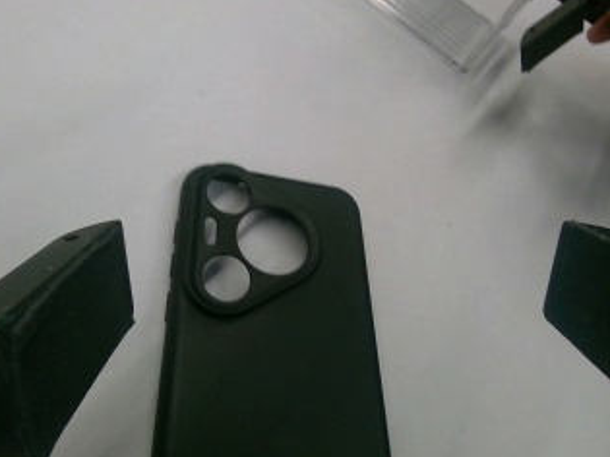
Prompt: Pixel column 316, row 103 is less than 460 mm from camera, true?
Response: yes

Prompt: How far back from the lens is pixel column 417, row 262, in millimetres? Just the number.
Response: 200

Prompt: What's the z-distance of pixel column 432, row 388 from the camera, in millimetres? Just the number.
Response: 171

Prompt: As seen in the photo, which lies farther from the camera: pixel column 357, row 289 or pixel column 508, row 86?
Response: pixel column 508, row 86

